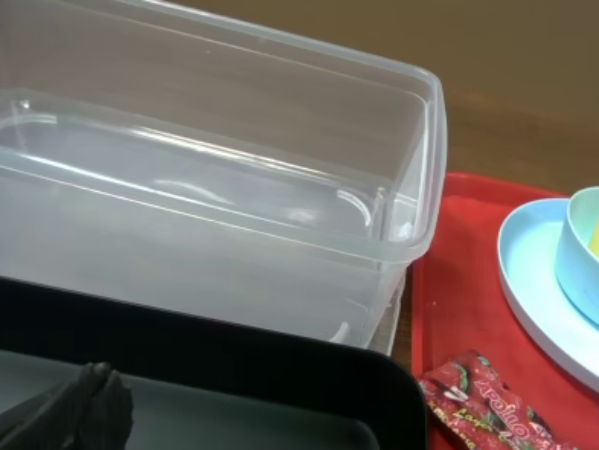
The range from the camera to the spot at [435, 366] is 10.4 inches.
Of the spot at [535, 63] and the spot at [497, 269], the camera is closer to the spot at [497, 269].
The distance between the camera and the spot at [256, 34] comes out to 12.8 inches.
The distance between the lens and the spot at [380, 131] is 13.4 inches.
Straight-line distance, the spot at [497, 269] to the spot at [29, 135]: 13.8 inches.
